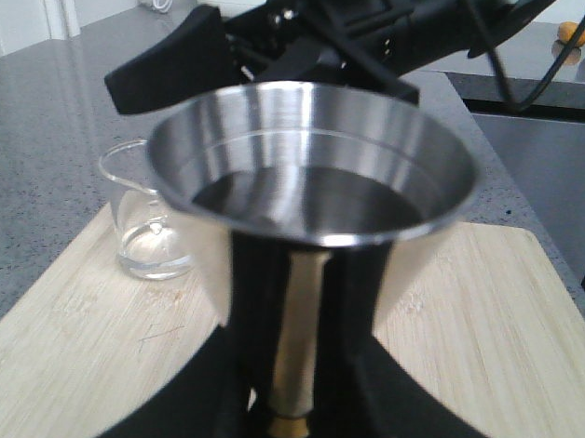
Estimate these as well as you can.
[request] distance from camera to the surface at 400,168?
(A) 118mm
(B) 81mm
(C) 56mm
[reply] (B)
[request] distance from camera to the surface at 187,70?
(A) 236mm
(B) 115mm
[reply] (A)
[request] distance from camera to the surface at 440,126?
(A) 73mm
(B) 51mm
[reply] (A)
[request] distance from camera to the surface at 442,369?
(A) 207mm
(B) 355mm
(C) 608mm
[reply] (A)
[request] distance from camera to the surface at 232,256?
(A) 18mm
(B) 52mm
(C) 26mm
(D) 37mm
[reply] (B)
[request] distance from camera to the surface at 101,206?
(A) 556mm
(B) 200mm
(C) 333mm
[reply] (C)
